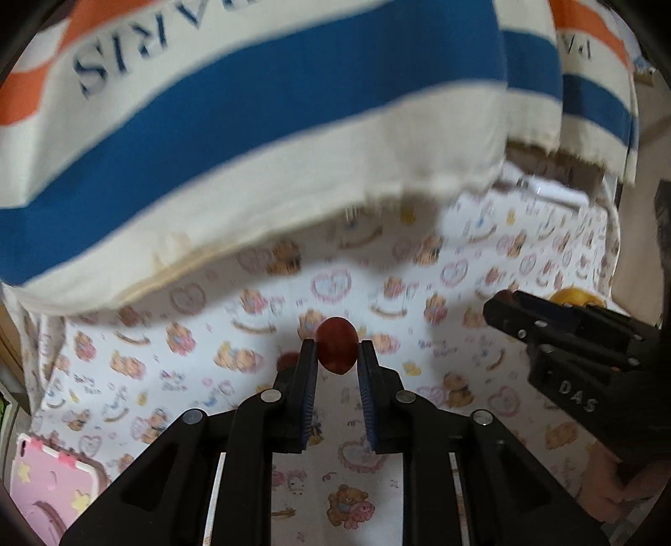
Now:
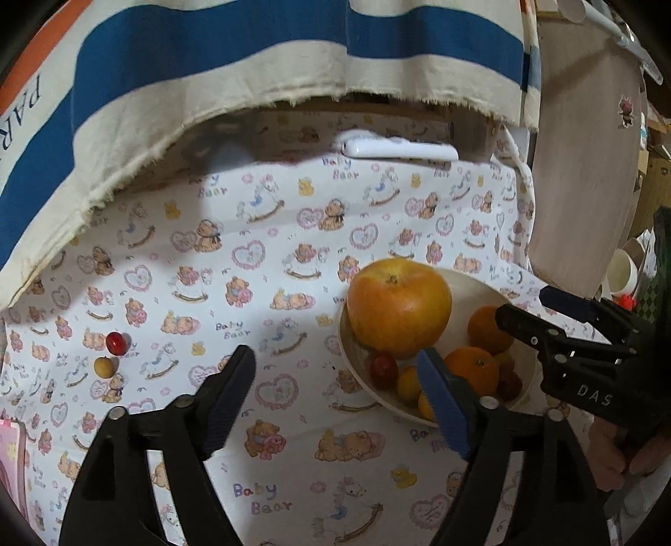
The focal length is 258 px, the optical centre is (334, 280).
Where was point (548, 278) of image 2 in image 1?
[625, 306]
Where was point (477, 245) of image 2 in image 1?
[582, 277]
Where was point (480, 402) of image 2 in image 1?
on the gripper
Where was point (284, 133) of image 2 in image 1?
hidden
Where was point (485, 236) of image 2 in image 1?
[587, 269]
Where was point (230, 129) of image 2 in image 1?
hidden
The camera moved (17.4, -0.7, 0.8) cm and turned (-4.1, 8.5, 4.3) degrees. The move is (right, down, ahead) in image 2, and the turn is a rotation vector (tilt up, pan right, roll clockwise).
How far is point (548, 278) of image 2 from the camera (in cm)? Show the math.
Match in image 1: (625, 306)
Lens distortion: too large to triangulate
Depth: about 34.3 cm
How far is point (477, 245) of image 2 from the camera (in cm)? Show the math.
Match in image 1: (582, 277)
Lens distortion: too large to triangulate
Depth: about 35.4 cm
